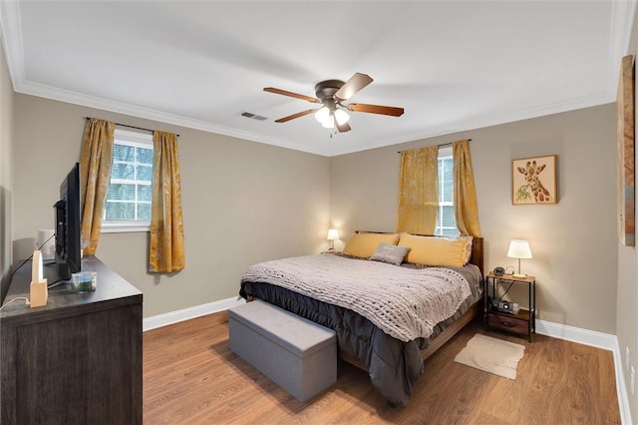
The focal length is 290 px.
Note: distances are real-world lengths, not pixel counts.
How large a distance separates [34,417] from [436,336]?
252 centimetres

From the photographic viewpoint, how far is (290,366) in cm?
219

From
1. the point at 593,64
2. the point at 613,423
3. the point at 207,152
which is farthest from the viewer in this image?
the point at 207,152

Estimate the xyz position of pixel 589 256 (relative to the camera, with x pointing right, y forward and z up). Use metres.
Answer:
(2.81, 3.03, -0.46)

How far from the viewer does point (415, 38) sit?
1991mm

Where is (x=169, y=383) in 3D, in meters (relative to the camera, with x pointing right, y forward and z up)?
(-1.21, 2.36, -1.39)

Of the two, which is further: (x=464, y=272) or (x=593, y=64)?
(x=464, y=272)

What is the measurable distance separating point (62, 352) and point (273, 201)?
3.63 metres

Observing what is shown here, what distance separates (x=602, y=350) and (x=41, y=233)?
17.8 ft

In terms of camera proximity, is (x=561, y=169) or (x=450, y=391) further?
(x=561, y=169)

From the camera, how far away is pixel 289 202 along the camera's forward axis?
4.98 meters

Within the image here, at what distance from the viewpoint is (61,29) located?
76.3 inches

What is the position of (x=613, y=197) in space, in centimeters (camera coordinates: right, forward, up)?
(293, 290, 15)

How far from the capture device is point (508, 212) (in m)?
3.54

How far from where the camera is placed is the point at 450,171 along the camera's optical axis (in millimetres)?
4133

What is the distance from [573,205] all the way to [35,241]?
5.48 meters

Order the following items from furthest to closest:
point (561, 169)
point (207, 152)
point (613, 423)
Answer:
1. point (207, 152)
2. point (561, 169)
3. point (613, 423)

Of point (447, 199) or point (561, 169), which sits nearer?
point (561, 169)

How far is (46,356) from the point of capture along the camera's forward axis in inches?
46.3

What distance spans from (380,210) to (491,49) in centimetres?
295

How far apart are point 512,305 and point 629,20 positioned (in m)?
2.68

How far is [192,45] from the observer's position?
2104 mm

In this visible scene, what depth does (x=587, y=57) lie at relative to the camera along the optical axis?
7.29 feet
